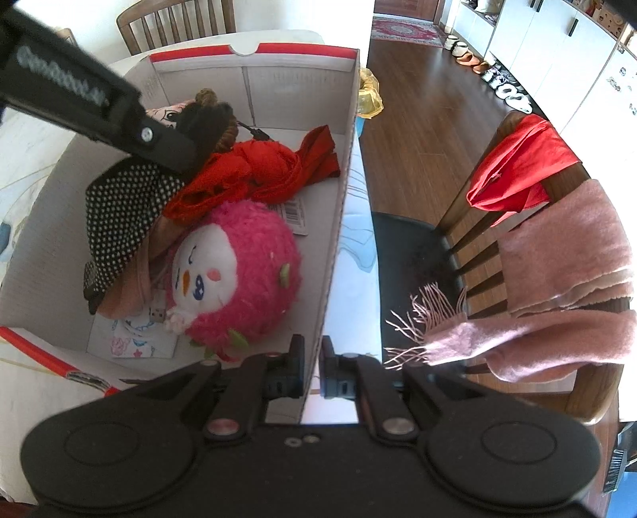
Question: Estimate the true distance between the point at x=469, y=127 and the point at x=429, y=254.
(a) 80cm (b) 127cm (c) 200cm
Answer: (b) 127cm

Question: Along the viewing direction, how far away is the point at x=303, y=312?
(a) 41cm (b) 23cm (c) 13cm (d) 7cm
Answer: (b) 23cm

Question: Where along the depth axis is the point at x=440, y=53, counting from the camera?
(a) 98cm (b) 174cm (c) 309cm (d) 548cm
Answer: (b) 174cm

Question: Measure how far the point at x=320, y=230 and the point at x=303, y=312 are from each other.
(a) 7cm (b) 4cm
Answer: (a) 7cm

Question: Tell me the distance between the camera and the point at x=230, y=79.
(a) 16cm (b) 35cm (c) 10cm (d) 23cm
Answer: (d) 23cm

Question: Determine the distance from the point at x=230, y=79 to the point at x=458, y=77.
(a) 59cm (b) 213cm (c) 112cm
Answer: (b) 213cm

